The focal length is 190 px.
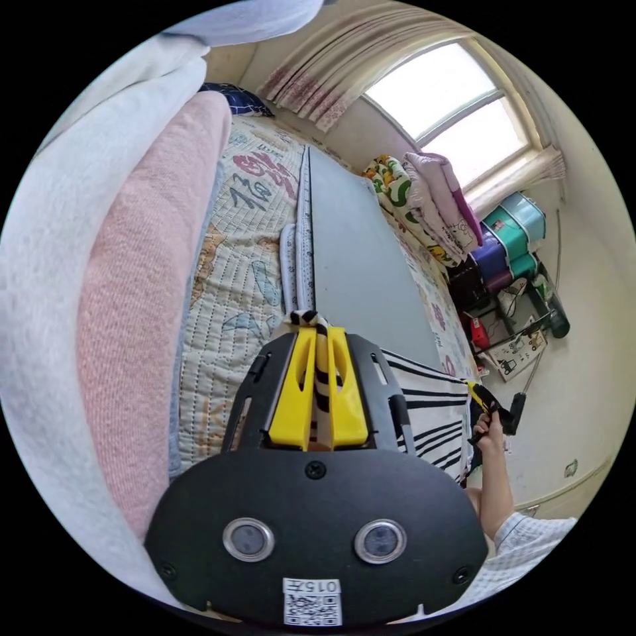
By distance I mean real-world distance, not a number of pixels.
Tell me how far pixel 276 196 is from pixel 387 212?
1143 mm

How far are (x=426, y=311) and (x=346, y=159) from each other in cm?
180.1

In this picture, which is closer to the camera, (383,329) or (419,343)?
(383,329)

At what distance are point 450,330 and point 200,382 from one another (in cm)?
126.4

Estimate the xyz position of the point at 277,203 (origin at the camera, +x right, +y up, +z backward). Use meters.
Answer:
(-0.111, 0.314, -0.417)

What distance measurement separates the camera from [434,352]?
2.005 feet

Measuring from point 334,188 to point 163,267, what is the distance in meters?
0.837

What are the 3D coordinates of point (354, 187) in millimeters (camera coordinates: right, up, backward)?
(214, 836, -946)

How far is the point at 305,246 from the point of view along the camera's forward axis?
38.0 cm

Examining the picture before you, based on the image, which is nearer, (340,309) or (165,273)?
(165,273)

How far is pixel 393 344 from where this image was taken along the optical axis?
43.5 centimetres

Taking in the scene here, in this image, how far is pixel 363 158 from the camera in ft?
4.715

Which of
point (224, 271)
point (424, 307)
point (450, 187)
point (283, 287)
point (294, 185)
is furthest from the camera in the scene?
point (450, 187)

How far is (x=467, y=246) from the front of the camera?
1333 mm

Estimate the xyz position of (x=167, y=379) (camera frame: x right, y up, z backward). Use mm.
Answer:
(-76, -28, -72)

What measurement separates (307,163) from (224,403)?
990 millimetres

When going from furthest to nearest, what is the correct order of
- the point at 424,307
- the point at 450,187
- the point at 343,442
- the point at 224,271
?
the point at 450,187
the point at 424,307
the point at 224,271
the point at 343,442

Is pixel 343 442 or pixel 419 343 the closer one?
pixel 343 442

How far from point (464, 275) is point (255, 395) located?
2548 millimetres

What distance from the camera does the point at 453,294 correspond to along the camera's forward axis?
2.040m

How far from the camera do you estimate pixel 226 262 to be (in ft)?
0.888

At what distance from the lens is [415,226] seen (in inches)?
50.44

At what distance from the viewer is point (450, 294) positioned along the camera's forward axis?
2.045 meters
